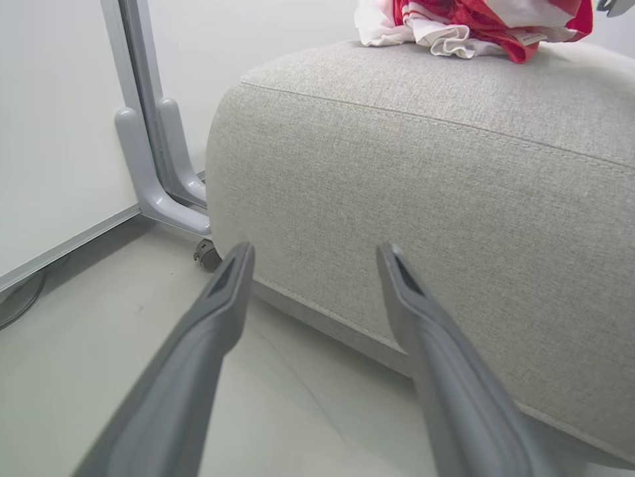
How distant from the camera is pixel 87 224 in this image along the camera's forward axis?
514 millimetres

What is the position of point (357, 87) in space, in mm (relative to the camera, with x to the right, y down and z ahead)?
(34, -127, 268)

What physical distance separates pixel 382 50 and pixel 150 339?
0.476 metres

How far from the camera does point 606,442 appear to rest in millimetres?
254

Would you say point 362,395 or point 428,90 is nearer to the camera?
point 428,90

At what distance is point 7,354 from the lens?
43.0 cm

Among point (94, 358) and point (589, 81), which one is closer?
point (589, 81)

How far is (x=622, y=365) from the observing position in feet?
0.708

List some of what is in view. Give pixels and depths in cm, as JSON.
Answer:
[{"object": "clothing", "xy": [471, 20], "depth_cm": 28.8}, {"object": "seat", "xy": [497, 198], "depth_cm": 21.7}]

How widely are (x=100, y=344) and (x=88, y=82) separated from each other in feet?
1.199

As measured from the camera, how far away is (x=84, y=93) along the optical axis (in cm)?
44.1

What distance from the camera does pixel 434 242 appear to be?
0.817 feet

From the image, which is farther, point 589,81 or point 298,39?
point 298,39

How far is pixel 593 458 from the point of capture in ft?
0.947

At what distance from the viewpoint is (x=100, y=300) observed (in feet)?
1.678

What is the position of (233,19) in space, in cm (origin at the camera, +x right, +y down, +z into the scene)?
(-16.5, -42.9, 61.7)

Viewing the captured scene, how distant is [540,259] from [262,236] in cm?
25.0

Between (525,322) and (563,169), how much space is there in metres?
0.115
